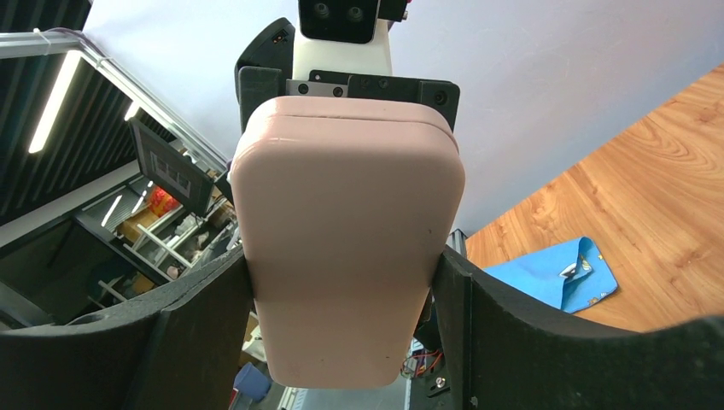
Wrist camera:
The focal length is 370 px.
The camera's distance to the pink case @ (x=347, y=174) comes out to 101 millimetres.
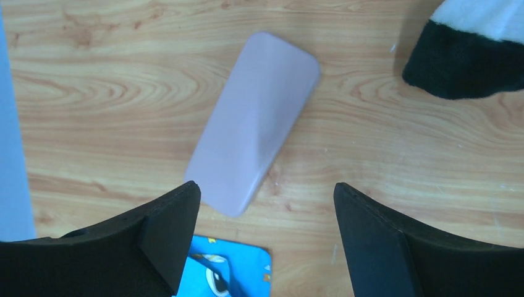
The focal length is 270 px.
The camera's distance to the pink case @ (x=275, y=72) comes out to 220 millimetres.
